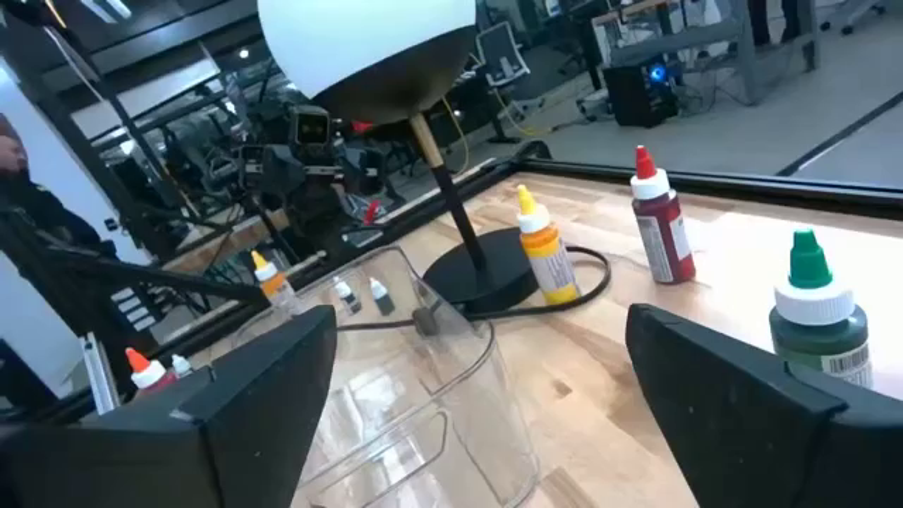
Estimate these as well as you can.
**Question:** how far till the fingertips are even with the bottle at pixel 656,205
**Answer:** 252 millimeters from the fingertips.

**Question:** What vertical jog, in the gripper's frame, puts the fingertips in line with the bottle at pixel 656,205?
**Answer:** You'd move 34 millimeters down.

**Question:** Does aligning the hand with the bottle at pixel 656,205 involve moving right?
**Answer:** Yes

